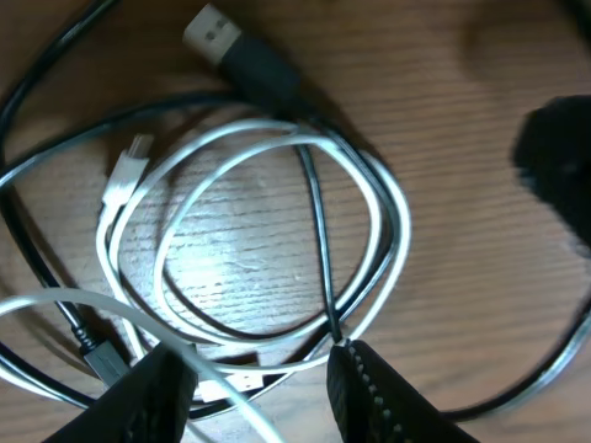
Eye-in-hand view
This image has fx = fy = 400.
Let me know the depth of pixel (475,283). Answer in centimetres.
17.9 centimetres.
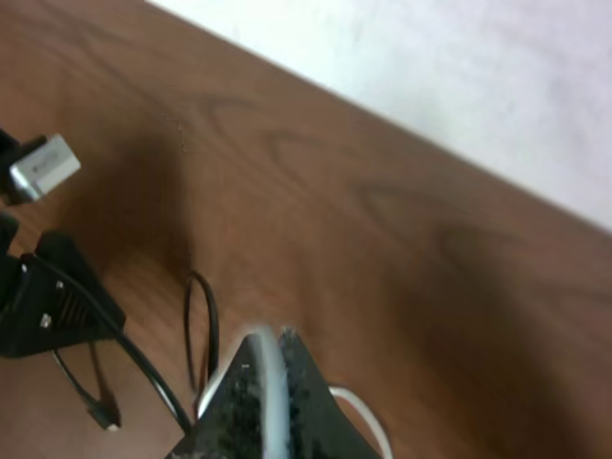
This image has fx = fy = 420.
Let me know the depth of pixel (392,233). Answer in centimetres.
41.9 centimetres.
